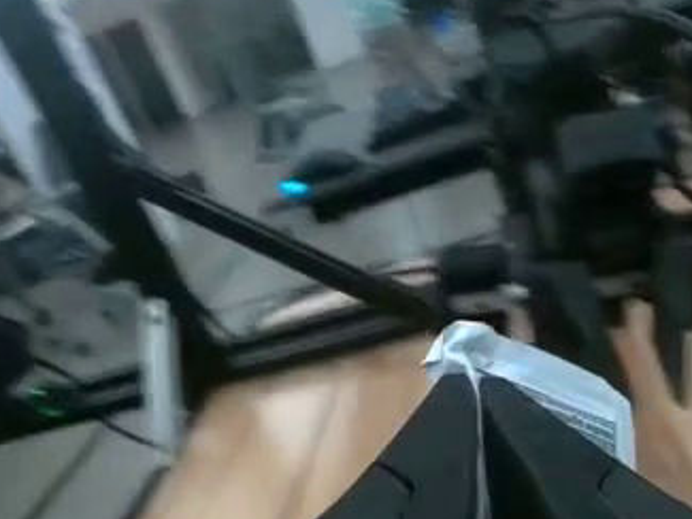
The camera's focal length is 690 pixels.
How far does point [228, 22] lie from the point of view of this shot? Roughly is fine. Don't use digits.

three thousand seven hundred ninety-eight millimetres

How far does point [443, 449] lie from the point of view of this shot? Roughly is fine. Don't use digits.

seventy-six millimetres

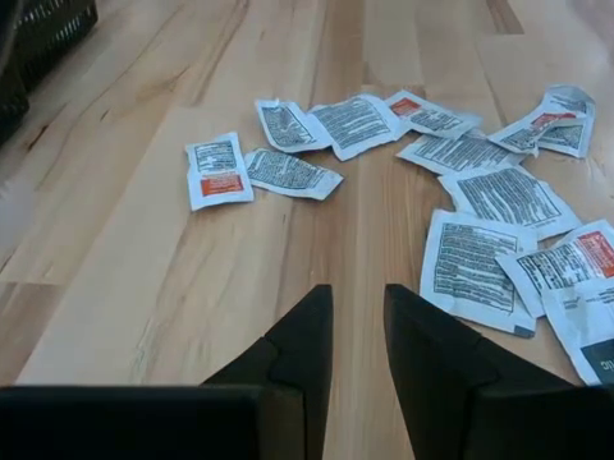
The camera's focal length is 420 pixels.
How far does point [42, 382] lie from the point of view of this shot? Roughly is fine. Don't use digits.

one hundred sixty-four millimetres

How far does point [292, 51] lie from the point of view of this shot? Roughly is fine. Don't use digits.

three hundred thirty-four millimetres

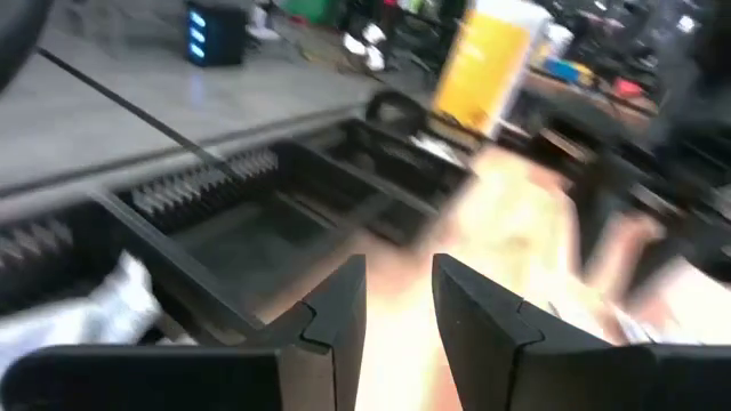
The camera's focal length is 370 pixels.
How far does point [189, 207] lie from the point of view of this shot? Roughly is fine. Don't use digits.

two hundred fifty-nine millimetres

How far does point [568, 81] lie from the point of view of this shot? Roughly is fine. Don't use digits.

one thousand seven hundred seventy-five millimetres

